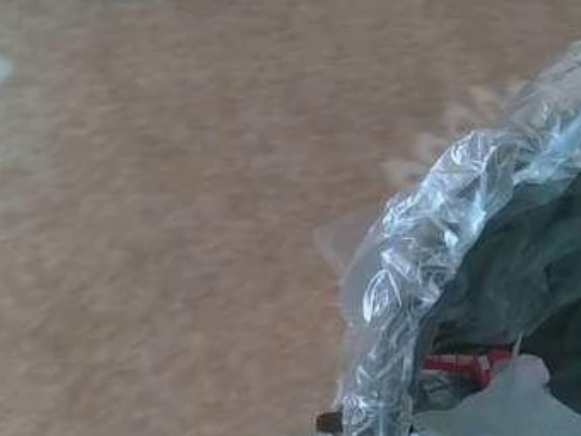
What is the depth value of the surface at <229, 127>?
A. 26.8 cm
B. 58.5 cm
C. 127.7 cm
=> B
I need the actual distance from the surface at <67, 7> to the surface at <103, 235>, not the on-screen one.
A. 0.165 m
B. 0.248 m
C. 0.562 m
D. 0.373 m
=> B
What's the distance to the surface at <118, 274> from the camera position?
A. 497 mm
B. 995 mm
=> A
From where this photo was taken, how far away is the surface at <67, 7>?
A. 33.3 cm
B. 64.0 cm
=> B
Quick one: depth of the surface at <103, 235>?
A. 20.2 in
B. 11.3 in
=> A
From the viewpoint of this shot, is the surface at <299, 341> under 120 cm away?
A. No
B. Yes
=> B
